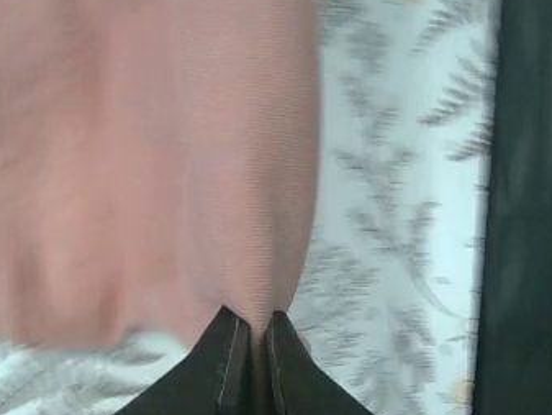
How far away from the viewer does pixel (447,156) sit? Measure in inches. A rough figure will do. 11 in
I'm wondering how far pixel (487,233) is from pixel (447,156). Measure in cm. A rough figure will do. 4 cm
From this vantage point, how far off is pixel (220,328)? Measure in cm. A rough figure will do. 13 cm
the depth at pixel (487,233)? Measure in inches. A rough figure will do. 11 in
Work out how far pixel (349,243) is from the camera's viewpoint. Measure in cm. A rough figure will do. 27 cm
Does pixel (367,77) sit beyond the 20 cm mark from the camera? yes
